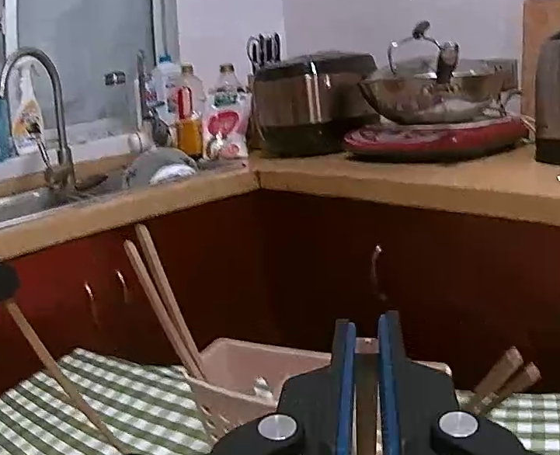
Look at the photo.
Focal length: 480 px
Looking at this photo, what's the depth of the pinkish holder at (238, 374)? Tell me briefly.
=> Roughly 38.4 cm.
What distance is the point at (243, 359) from the camera at? Tell me briefly.
=> Estimated at 37.8 cm.
please estimate depth for the point at (164, 98)
Tell me briefly.
=> That's 133.6 cm.
What's the z-distance of the point at (66, 109) from the camera? Tell me briefly.
=> That's 143.7 cm.
In this photo, does the point at (125, 296) lie less than 180 cm from the point the shot was taken from? Reply YES or NO.
=> YES
Which is more close to camera, the point at (241, 196) or the point at (373, 249)? Tell me briefly.
=> The point at (373, 249), I think.
Tell me the distance between the camera and the point at (433, 107). Tell me briefly.
=> It's 87.1 cm away.
From the pinkish holder at (238, 374), how far is the point at (373, 249)? Tell me briefly.
=> Around 48.5 cm, point to point.
